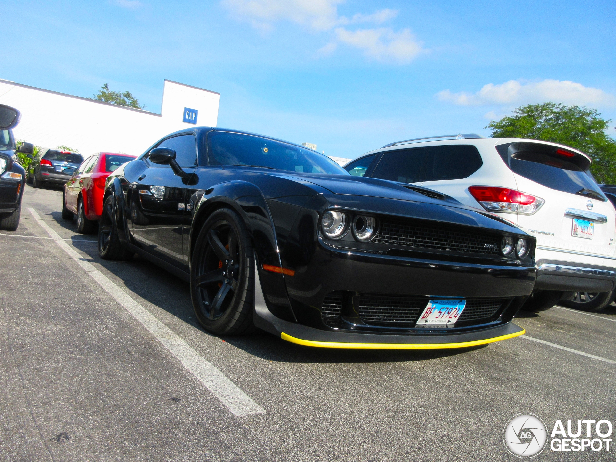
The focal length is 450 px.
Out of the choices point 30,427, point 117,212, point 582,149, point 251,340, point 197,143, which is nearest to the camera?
point 30,427

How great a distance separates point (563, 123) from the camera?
30.5m

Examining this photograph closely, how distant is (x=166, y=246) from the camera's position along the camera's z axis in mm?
3545

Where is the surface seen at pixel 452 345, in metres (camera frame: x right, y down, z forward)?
(0.78, 0.62, 2.46)

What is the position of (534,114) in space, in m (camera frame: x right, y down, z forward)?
(15.87, -8.18, 31.88)

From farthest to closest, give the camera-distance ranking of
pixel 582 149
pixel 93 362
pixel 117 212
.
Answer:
pixel 582 149
pixel 117 212
pixel 93 362

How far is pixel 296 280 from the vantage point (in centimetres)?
221

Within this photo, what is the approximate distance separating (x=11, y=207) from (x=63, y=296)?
3.15 metres

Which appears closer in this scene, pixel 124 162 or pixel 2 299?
pixel 2 299

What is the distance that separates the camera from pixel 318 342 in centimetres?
215

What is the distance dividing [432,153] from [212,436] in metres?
4.15

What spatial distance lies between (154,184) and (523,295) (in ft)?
9.67

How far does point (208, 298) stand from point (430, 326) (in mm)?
1375

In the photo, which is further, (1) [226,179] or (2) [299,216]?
(1) [226,179]

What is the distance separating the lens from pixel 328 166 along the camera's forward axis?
4035 millimetres

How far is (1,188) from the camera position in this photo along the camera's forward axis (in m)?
5.50

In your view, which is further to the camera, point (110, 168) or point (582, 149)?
point (582, 149)

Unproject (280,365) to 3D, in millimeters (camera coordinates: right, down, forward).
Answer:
(-145, 705, 2383)

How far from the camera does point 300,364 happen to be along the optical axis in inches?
95.8

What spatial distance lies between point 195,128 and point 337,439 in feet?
9.95

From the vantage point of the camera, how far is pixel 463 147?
4.65m

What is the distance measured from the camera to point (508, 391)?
7.93 feet

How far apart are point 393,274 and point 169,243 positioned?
1.97 m
